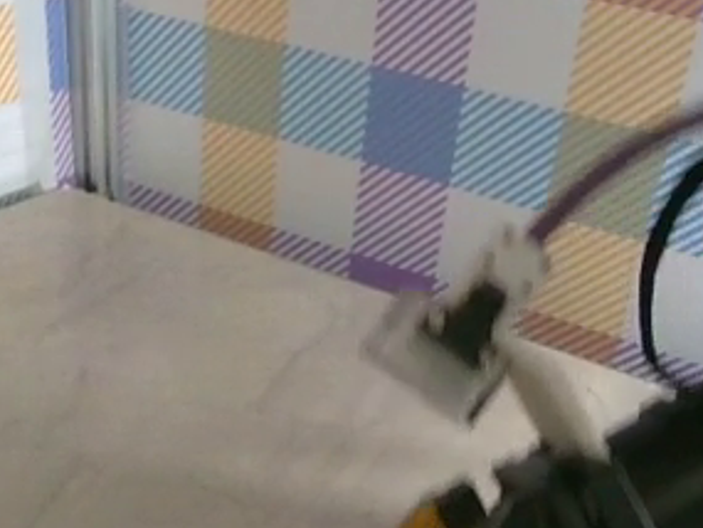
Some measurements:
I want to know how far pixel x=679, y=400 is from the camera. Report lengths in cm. Estimated at 29.8cm.
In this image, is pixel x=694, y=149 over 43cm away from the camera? yes
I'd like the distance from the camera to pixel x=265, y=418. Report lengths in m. It's roughly 0.629m from the lens.
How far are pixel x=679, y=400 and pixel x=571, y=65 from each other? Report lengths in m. Somewhere around 0.508m.
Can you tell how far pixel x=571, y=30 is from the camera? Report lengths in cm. Roughly 75.3cm from the viewpoint.
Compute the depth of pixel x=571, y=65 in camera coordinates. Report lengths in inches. Maybe 30.0in.
